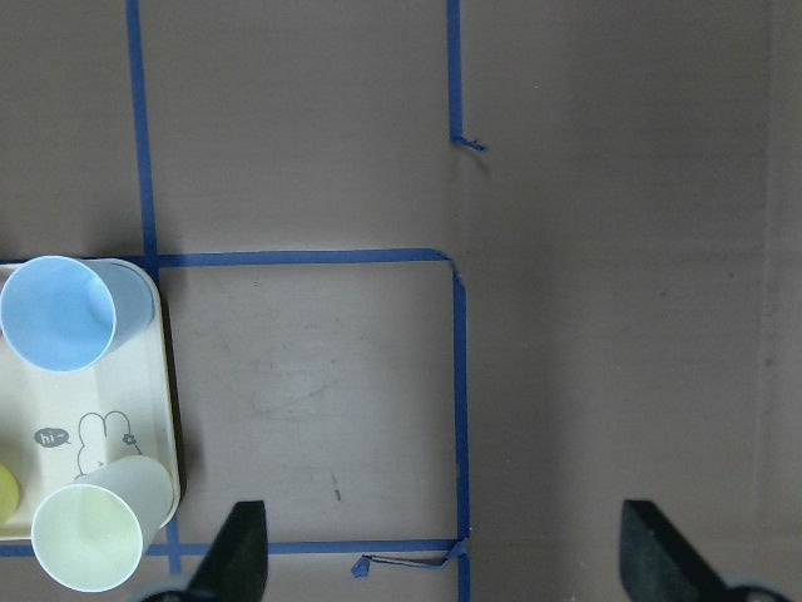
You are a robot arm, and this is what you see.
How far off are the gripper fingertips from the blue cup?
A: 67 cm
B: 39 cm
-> B
